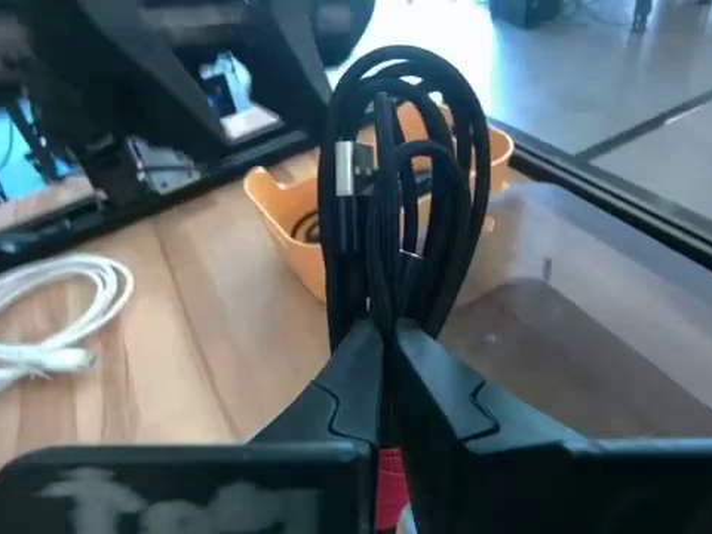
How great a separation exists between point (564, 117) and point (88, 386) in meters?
2.309

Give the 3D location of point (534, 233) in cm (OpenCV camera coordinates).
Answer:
(13.1, -2.4, 35.5)

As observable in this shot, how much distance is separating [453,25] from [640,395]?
3595 millimetres

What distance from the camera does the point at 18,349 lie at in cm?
39.7

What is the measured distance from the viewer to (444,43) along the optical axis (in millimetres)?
3116

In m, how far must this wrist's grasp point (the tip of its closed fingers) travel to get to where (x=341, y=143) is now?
0.050

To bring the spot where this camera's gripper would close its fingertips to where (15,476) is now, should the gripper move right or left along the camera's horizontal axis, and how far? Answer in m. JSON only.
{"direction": "left", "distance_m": 0.033}

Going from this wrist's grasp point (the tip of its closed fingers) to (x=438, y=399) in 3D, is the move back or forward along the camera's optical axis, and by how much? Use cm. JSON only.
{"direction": "back", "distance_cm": 3.8}

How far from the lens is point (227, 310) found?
413 millimetres

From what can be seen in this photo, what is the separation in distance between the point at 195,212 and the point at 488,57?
2756mm

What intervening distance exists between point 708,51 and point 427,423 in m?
3.197

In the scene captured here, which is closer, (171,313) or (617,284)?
(617,284)

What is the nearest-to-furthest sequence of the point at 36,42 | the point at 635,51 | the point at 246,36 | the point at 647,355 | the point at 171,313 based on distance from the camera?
the point at 36,42, the point at 246,36, the point at 647,355, the point at 171,313, the point at 635,51

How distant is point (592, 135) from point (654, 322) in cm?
200.5

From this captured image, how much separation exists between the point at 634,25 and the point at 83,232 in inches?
130.82

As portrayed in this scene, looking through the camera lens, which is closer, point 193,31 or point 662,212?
point 193,31

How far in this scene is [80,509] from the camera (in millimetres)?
34

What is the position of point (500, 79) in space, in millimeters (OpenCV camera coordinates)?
(778, -1009, 2602)

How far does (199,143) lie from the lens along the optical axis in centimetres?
14.8

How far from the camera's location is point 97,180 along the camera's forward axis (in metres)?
0.518

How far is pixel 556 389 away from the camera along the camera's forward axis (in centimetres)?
30.5

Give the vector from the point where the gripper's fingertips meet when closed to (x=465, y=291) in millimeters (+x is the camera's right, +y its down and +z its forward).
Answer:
(75, 0, 265)

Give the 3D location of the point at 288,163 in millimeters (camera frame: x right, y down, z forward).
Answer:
(-82, -125, 585)

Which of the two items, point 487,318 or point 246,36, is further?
point 487,318

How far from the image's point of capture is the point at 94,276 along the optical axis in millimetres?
467

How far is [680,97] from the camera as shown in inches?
85.92

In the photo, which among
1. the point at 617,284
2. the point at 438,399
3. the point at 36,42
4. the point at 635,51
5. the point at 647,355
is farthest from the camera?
the point at 635,51
